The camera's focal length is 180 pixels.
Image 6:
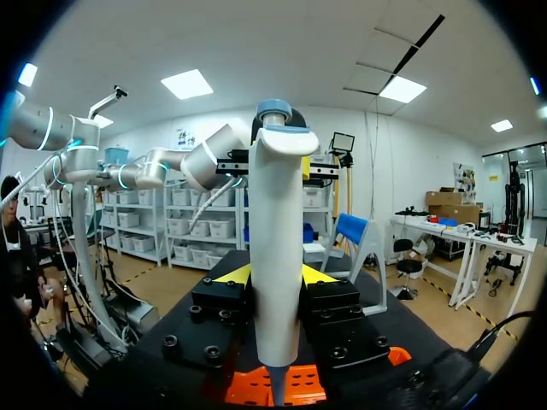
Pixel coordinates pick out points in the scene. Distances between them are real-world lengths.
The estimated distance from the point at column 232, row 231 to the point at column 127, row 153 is 9ft.
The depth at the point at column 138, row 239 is 8ft.
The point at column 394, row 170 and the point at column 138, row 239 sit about 15ft from each other.
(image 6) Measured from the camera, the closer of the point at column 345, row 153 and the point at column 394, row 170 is the point at column 345, row 153.
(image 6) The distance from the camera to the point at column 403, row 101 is 7ft.
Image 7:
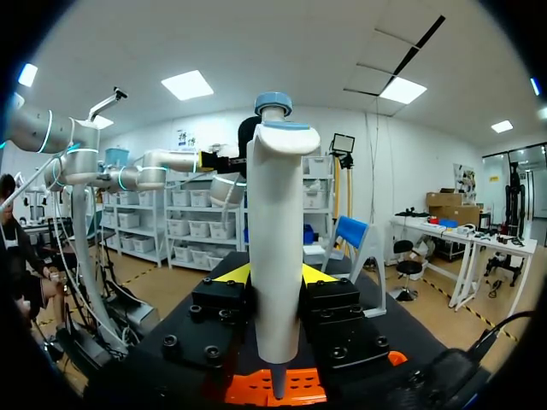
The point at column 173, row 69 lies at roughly 5ft from the camera.
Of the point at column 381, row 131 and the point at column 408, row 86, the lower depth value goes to the point at column 408, row 86.
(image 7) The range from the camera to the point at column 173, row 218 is 9ft.
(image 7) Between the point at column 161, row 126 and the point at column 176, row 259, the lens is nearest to the point at column 176, row 259.
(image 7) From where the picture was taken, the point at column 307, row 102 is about 9ft away.
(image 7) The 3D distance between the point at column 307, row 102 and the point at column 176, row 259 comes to 11ft.
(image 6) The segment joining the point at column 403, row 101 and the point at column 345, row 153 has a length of 5ft.
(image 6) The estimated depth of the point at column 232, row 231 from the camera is 8ft.
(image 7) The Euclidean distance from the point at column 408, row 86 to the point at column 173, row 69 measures 10ft.
